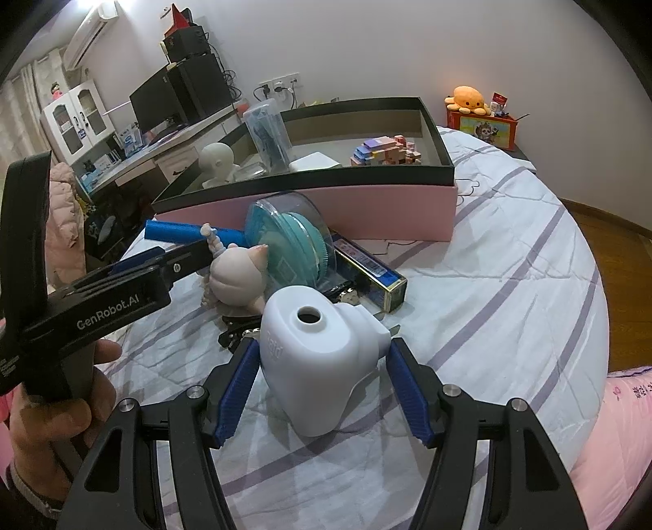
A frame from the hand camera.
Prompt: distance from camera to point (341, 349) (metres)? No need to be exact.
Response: 0.08 metres

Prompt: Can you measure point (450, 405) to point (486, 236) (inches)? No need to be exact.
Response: 6 inches

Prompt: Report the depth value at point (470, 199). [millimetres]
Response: 184 millimetres

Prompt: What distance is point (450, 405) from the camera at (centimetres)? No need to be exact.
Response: 6 centimetres

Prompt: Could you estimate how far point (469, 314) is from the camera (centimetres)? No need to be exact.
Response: 12 centimetres

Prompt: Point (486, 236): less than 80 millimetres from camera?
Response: no

